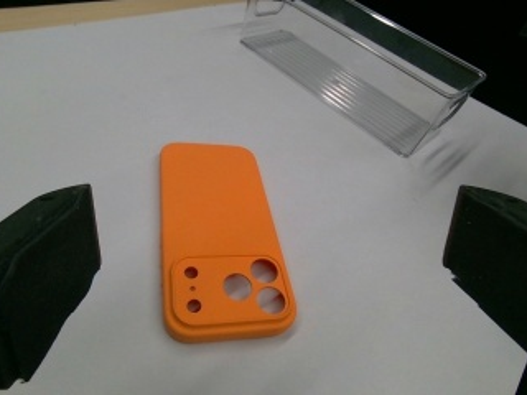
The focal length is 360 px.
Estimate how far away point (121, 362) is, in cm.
17.6
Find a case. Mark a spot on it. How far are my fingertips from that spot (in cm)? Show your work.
Where the fingertips would meet: at (280, 204), depth ≈ 11.2 cm
Case: at (218, 239), depth ≈ 22.5 cm
Ahead = object depth − fingertip depth = 22.5 − 11.2 = 11.3 cm
Right of the fingertips ≈ -2.9 cm
Down from the fingertips ≈ 2.4 cm
Distance = √(ahead² + right² + down²) = √(11.3² + (-2.9)² + 2.4²) = 11.9 cm
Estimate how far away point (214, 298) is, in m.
0.195
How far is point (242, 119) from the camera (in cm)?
34.1
